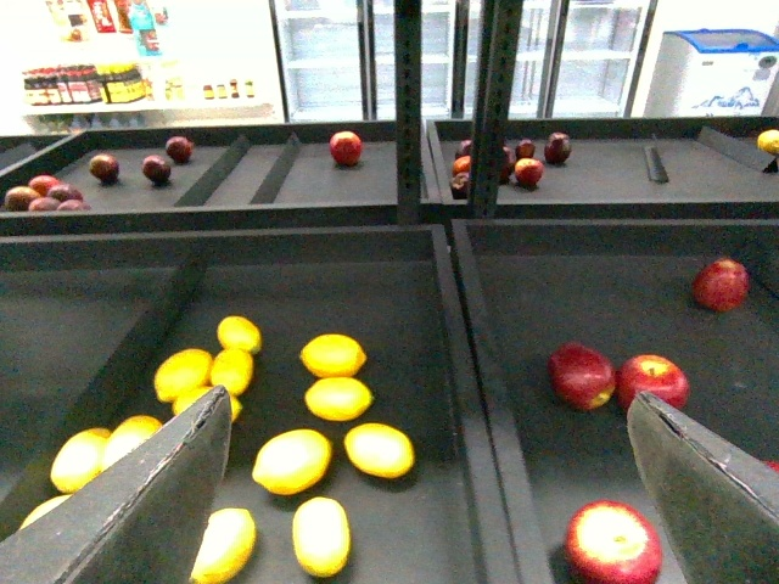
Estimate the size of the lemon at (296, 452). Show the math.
True size ≈ 7.5 cm
Opposite edges: (276, 493), (308, 430)
Size in the image = sqrt((308 - 276)^2 + (493 - 430)^2) = 71 px
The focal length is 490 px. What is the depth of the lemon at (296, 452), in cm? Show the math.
Depth = focal length * true size / size in the image = 490 * 7.5 / 71 = 51.8 cm
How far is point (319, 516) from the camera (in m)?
0.47
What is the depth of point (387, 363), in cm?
73.0
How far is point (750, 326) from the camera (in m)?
0.80
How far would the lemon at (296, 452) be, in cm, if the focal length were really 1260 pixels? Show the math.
Depth = focal length * true size / size in the image = 1260 * 7.5 / 71 = 133.1 cm
